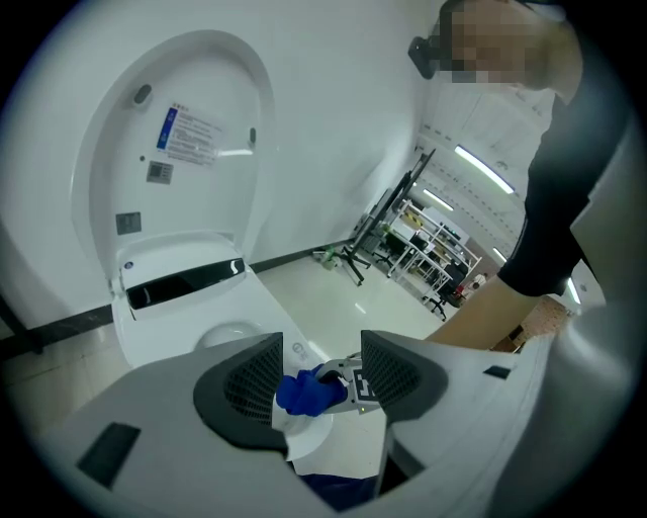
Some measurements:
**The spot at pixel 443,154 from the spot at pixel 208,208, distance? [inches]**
172.9

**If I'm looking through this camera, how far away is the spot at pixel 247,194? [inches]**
16.2

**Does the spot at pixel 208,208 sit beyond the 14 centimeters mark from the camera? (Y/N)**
Y.

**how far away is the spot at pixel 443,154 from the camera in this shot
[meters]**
2.569

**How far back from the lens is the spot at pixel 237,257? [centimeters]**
43.1

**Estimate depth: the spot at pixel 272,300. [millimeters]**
458

